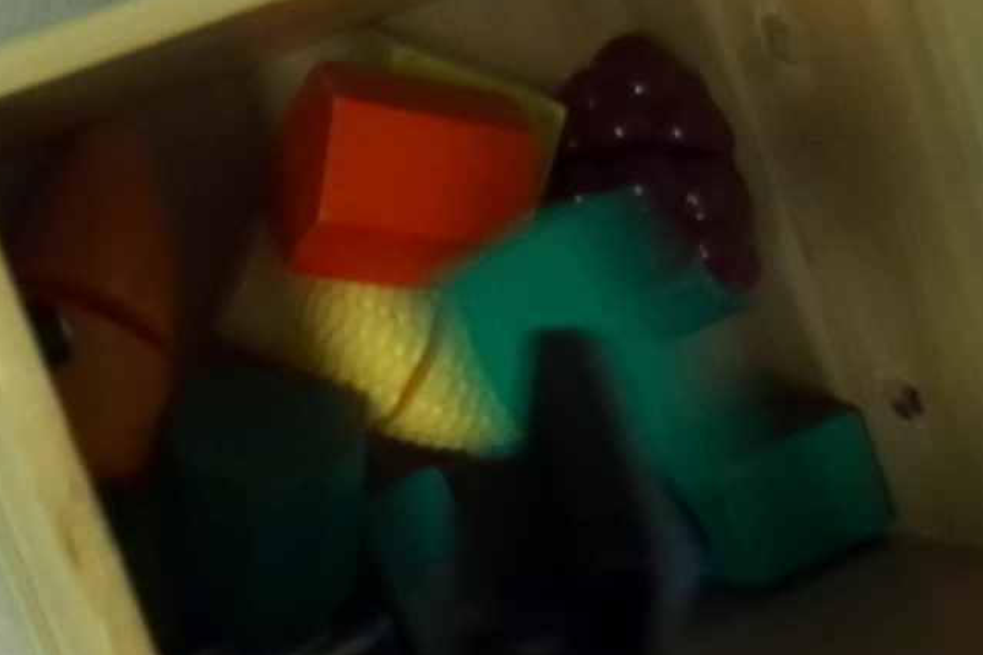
Prompt: Before I do anything, I need to know how wide the red block at pixel (411, 152) is.
Response: 4.8 cm.

Prompt: Find the depth of the red block at pixel (411, 152).
Response: 29.5 cm.

